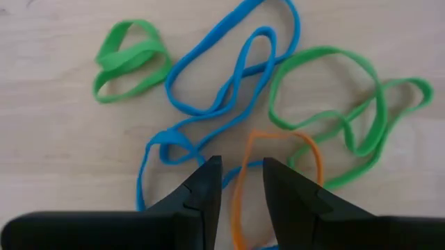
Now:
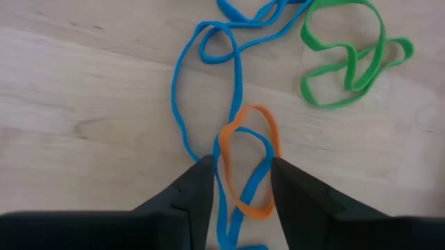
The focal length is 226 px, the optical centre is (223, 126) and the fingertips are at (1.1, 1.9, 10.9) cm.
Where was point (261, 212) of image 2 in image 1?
out of view
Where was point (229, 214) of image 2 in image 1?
out of view
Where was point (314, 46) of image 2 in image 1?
[284, 126]
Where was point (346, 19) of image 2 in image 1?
[326, 71]
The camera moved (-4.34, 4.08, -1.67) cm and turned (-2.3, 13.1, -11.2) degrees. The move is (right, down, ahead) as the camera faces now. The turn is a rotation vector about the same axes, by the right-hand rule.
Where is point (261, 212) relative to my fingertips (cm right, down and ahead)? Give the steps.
In image 1: out of view, so can't triangulate
Depth by eye ≈ 14.0 cm
Right of the camera = (x − centre x) × depth ÷ focal length = (261 − 223) × 14.0 ÷ 226 = 2.4 cm
Down from the camera = (y − centre y) × depth ÷ focal length = (212 − 126) × 14.0 ÷ 226 = 5.3 cm
From the fingertips = (right, down, depth) − fingertips = (2.4, 5.3, 14.0) − (1.1, 1.9, 10.9) = (1.3, 3.4, 3.1) cm
Between the fingers? no
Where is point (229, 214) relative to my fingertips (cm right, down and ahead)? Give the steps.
In image 1: out of view, so can't triangulate
Depth by eye ≈ 13.6 cm
Right of the camera = (x − centre x) × depth ÷ focal length = (229 − 223) × 13.6 ÷ 226 = 0.4 cm
Down from the camera = (y − centre y) × depth ÷ focal length = (214 − 126) × 13.6 ÷ 226 = 5.3 cm
From the fingertips = (right, down, depth) − fingertips = (0.4, 5.3, 13.6) − (1.1, 1.9, 10.9) = (-0.7, 3.4, 2.7) cm
Between the fingers? no
